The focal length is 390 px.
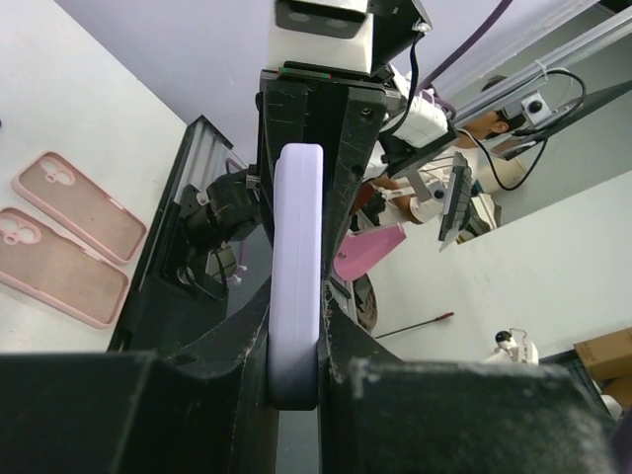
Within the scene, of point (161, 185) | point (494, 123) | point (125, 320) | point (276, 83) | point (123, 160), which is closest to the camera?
point (276, 83)

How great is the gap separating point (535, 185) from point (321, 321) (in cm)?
294.1

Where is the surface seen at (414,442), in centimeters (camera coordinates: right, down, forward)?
(0.8, 1.5, 3.0)

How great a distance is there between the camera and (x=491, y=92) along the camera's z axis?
0.74m

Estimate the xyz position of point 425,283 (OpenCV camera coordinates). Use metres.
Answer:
(0.734, 0.280, 2.564)

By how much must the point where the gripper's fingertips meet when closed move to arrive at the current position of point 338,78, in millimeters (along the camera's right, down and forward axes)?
(18, -104, 58)

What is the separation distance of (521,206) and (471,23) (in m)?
2.15

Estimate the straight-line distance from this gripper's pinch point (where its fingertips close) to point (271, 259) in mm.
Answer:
641

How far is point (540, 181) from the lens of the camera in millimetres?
2588

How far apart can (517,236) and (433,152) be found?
7.046ft

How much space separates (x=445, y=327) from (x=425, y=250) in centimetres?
59.2

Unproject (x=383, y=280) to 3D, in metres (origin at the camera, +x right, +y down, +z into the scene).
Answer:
(0.492, 0.279, 2.745)

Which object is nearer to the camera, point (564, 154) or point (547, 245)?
point (547, 245)

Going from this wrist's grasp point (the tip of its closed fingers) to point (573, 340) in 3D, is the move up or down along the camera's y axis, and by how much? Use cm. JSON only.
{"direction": "down", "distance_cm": 47.7}

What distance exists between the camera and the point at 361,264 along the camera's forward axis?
1043mm

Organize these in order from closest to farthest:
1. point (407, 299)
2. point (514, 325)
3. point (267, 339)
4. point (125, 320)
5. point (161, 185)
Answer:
point (267, 339) < point (125, 320) < point (161, 185) < point (514, 325) < point (407, 299)

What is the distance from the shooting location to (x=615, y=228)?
2.10 metres

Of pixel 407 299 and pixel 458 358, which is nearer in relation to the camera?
pixel 458 358

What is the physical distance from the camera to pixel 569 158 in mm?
2566

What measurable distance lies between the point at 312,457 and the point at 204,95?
683mm

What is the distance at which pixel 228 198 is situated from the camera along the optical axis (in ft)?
1.72

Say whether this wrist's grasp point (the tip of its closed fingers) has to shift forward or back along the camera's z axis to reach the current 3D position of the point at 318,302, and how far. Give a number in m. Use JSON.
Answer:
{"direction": "back", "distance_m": 0.057}

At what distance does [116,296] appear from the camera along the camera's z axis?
1.470 ft

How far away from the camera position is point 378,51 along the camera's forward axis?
26.4cm

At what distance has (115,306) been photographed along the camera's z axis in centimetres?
44.1

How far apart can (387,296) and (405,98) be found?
7.763 feet

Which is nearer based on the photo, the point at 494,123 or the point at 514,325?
the point at 494,123
